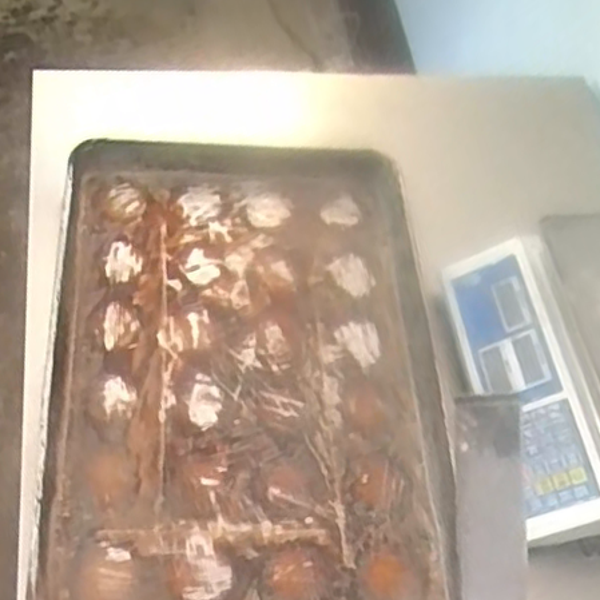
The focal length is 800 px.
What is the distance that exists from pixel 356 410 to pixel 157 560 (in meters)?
0.27

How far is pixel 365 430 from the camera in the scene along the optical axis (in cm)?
85.3

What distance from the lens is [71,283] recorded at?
0.90 meters

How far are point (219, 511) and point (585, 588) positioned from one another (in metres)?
0.39

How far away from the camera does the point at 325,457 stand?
0.82m

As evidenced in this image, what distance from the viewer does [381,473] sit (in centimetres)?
82.3

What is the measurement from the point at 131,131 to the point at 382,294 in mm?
379

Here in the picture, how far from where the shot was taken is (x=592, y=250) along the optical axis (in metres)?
0.91

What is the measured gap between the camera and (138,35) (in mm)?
2524

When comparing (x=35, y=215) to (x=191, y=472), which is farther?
(x=35, y=215)

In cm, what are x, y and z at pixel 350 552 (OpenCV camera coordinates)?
(4.9, 24.9, 76.5)

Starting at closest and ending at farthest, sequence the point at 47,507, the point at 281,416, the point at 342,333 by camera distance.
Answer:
the point at 47,507
the point at 281,416
the point at 342,333

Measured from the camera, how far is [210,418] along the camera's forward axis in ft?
2.72

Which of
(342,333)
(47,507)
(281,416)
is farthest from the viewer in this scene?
(342,333)

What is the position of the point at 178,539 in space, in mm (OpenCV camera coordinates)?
(-119, 233, 746)

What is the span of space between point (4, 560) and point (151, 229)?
854mm

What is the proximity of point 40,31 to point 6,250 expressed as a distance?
2.825ft

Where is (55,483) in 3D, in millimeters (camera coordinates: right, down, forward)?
(-240, 179, 750)

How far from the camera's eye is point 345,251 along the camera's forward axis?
3.282ft

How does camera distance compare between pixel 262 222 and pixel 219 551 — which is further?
pixel 262 222

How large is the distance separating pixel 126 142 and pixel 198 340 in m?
0.30

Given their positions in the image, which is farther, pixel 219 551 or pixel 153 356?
pixel 153 356

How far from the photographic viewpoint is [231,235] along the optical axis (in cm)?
98.7
